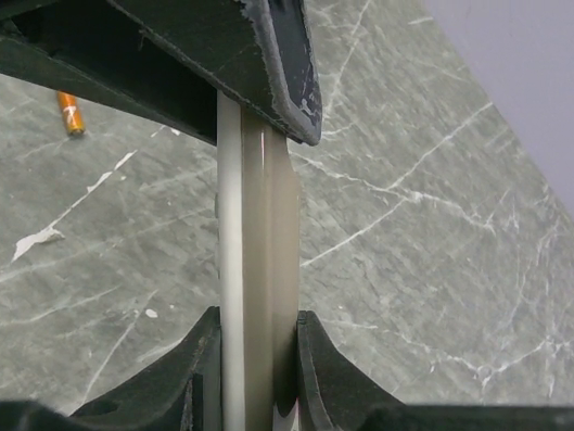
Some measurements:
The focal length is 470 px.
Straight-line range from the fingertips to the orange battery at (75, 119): 23 cm.
